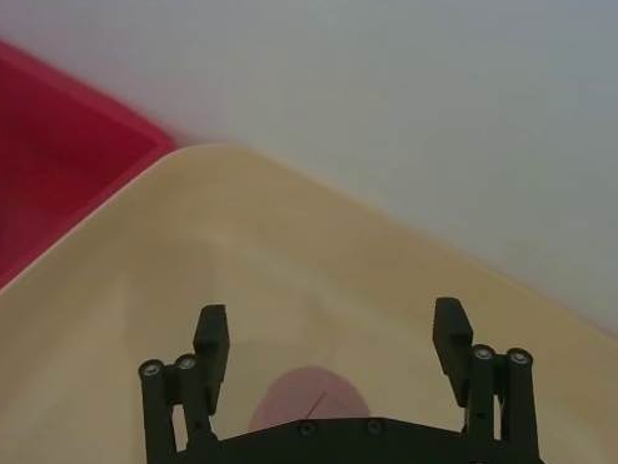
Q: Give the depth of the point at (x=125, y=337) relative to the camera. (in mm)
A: 274
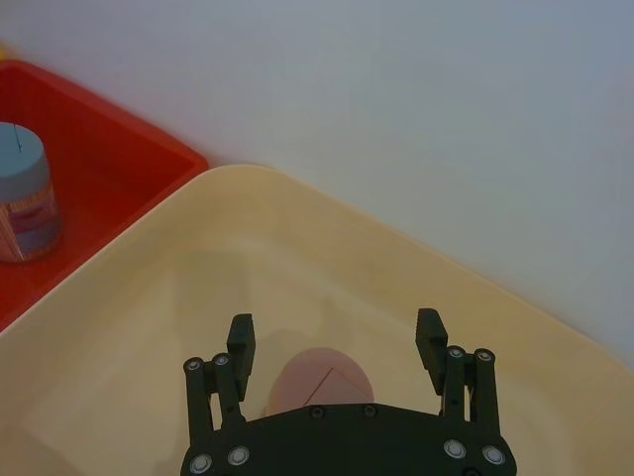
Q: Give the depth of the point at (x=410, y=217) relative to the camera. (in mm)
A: 276
